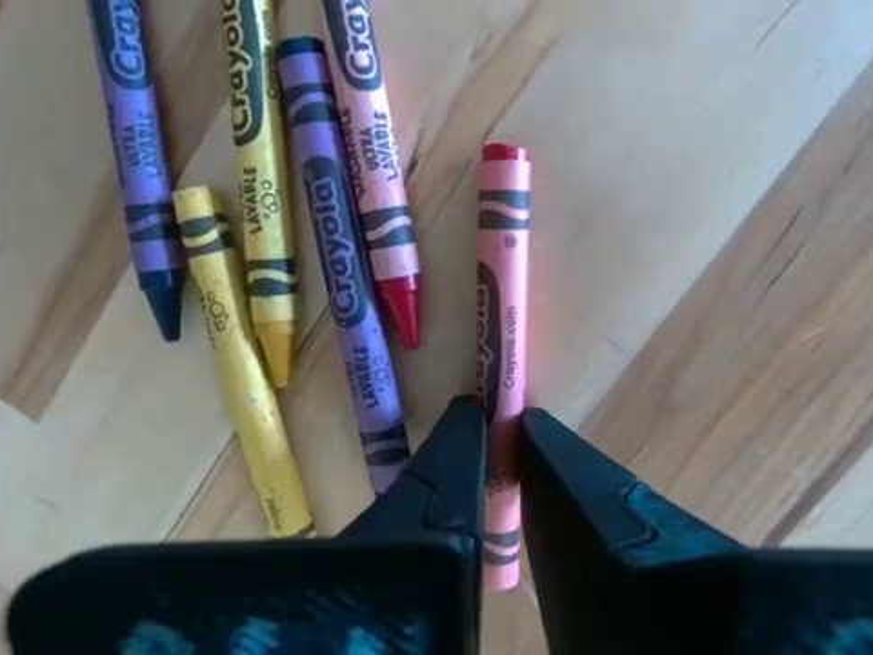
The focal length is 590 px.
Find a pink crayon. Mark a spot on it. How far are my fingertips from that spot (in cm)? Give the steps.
Where the fingertips would meet: pixel (517, 428), depth ≈ 10.9 cm
Pink crayon: pixel (506, 170), depth ≈ 8.7 cm
Forward = object depth - fingertip depth = 8.7 - 10.9 = -2.2 cm
Right of the fingertips ≈ -0.4 cm
Down from the fingertips ≈ -4.2 cm
Distance = √(forward² + right² + down²) = √((-2.2)² + (-0.4)² + (-4.2)²) = 4.8 cm
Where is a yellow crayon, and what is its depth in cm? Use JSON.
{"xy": [255, 37], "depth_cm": 8.6}
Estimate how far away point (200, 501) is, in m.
0.106
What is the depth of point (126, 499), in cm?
10.8
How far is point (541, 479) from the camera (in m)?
0.083
